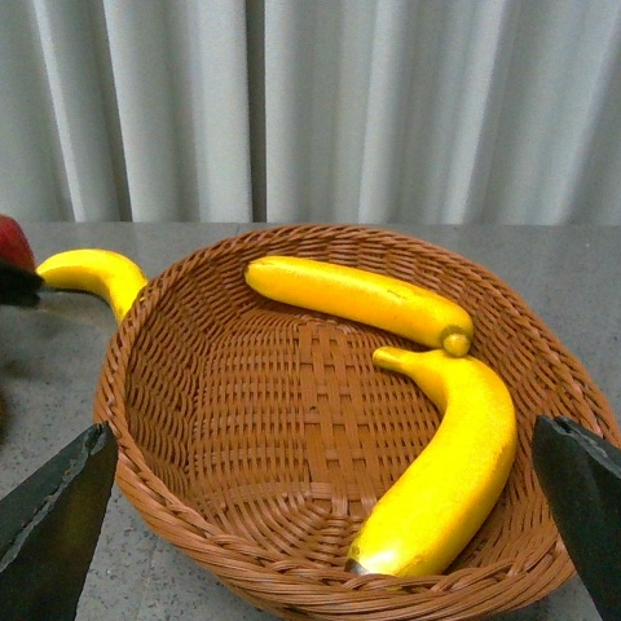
(1) Please work out how wide the curved banana at <386, 303> is. I need it in m.
Solution: 0.038
(2) Distance of the curved banana at <386, 303> relative to the apple basket at <264, 434>? I need it in m.
Solution: 0.136
(3) the depth at the curved banana at <386, 303>? I need it in m.
Solution: 0.373
(4) Give me the range from the camera to the apple basket. I need it in m.
Solution: 0.307
